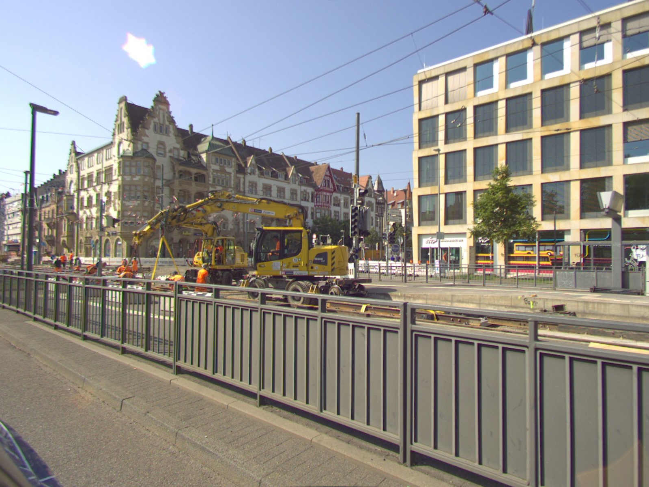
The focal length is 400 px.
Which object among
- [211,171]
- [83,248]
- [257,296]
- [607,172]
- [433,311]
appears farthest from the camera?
[83,248]

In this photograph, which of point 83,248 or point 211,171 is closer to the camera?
point 211,171

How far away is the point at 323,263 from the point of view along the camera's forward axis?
51.3 ft

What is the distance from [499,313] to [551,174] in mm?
23908

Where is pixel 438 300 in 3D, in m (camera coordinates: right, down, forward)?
(3.99, 1.92, 13.96)

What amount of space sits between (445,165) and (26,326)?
35.7 m

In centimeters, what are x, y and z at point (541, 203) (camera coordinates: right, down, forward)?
(1752, -312, 3211)

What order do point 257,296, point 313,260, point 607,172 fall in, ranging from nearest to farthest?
point 313,260 → point 257,296 → point 607,172

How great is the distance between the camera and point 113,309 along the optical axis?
10623mm

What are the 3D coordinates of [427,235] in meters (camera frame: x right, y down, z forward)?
(9.99, -0.69, 38.90)

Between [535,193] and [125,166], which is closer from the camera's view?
[535,193]

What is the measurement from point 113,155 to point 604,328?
68.7m

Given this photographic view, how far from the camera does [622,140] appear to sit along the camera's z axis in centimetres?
2853

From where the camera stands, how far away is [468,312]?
12.0 m

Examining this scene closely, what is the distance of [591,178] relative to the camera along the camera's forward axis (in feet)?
97.4

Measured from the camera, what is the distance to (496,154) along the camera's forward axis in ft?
114

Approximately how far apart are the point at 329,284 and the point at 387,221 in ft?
53.0

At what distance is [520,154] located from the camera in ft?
109

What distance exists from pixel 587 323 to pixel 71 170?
86.1 meters

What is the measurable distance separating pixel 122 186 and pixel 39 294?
56.8 metres

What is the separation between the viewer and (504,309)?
40.4ft

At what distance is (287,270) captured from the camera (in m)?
15.6

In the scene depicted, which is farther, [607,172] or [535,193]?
[535,193]
